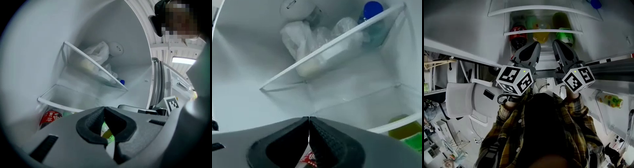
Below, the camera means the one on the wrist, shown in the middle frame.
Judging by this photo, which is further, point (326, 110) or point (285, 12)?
point (326, 110)

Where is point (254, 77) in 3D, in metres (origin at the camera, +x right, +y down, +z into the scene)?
(-0.209, -0.015, 0.284)

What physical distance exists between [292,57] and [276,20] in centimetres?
22.7

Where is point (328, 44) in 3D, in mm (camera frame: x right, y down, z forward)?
(21, -70, 165)

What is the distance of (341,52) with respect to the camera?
0.790 ft

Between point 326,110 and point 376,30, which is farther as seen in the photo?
point 326,110

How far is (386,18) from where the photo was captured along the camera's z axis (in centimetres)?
16.1

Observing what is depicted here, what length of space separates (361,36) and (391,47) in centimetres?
13.3

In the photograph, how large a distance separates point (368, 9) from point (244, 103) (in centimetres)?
39.4

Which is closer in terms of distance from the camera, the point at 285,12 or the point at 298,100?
the point at 285,12

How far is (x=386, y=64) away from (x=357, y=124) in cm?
29.4

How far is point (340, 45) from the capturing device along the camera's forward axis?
8.76 inches

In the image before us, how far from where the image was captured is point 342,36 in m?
0.150

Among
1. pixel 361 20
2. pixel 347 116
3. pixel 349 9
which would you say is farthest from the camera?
pixel 347 116

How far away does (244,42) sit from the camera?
27.5 centimetres

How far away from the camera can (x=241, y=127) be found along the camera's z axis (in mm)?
210

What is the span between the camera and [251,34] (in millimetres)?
289

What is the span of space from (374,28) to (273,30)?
34.6 cm

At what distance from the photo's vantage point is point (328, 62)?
291 millimetres

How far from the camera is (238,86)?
232 millimetres

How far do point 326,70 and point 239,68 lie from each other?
0.334 meters

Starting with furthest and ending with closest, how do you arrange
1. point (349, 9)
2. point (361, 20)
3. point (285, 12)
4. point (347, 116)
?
1. point (347, 116)
2. point (349, 9)
3. point (285, 12)
4. point (361, 20)

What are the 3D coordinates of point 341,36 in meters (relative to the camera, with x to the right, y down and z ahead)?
(0.044, -0.080, 0.151)
